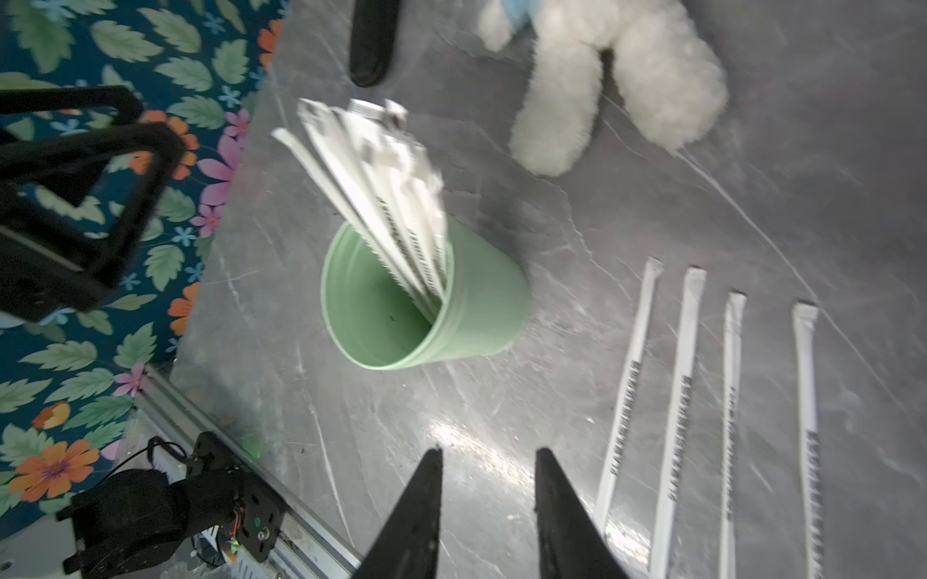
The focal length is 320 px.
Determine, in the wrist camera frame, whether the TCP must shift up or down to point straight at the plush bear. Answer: To aim directly at the plush bear, the end effector must shift, in its own camera frame, up.
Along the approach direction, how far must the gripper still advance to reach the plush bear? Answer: The forward distance from the fingertips along the tool axis to the plush bear is 225 millimetres.
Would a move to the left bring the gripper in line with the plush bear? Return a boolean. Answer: false
